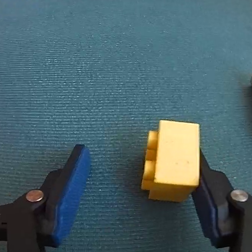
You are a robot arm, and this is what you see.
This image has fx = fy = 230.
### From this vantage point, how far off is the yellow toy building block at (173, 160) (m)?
About 0.099 m.

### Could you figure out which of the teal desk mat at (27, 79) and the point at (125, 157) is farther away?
The teal desk mat at (27, 79), I'd say.

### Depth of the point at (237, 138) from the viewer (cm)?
It's about 14.0 cm away.

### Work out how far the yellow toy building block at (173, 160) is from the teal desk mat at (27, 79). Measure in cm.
roughly 12.1 cm

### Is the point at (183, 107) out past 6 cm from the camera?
Yes.

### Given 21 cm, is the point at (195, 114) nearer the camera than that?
Yes.

